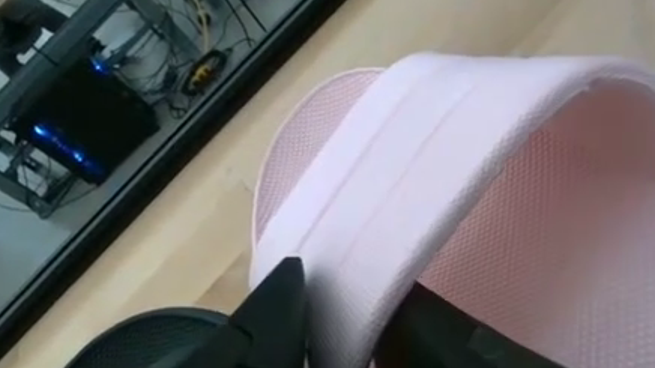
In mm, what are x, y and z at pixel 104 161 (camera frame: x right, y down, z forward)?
(-1109, -111, 2336)

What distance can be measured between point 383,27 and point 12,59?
2.73 m

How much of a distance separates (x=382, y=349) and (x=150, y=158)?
304 millimetres

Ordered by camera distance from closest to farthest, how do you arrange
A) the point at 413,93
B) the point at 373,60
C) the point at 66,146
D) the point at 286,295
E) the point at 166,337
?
the point at 286,295 → the point at 413,93 → the point at 166,337 → the point at 373,60 → the point at 66,146

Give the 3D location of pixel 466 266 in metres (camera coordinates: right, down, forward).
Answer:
(0.039, 0.024, 0.141)

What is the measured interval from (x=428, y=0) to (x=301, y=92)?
3.95 inches

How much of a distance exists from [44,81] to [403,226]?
2.43 m

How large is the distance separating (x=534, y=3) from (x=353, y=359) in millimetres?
246

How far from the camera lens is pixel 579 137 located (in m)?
0.12

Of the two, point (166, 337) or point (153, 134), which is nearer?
point (166, 337)

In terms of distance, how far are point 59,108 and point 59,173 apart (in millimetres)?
523

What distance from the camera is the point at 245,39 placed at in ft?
7.93

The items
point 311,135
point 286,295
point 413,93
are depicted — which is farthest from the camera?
point 311,135

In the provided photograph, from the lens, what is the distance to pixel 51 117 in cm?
214.9

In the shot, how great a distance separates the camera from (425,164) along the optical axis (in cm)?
9.7

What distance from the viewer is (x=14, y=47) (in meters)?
2.40

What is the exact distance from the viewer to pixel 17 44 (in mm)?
2405

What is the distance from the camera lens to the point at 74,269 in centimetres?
34.8

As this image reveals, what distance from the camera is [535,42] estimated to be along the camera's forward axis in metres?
0.24

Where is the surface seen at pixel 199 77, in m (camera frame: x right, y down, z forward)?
(-0.653, -0.539, 2.427)

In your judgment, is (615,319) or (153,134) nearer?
(615,319)

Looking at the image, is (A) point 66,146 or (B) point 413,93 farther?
(A) point 66,146

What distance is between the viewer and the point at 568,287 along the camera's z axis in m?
0.13
